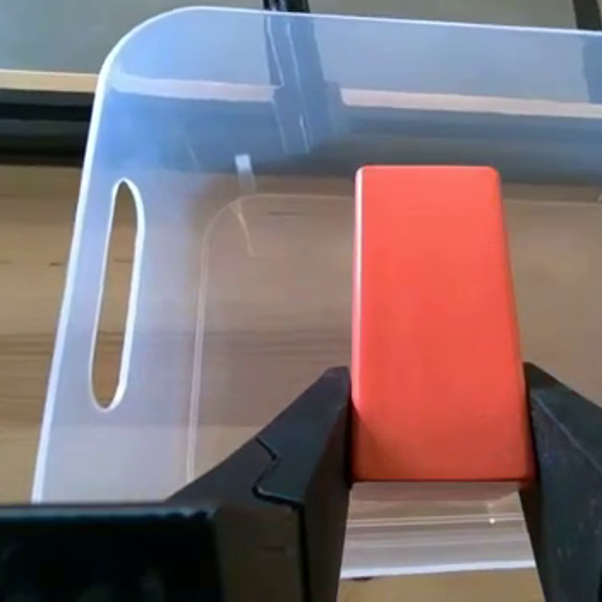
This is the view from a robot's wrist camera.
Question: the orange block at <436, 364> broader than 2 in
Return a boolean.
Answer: false

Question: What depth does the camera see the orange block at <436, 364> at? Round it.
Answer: around 9 cm

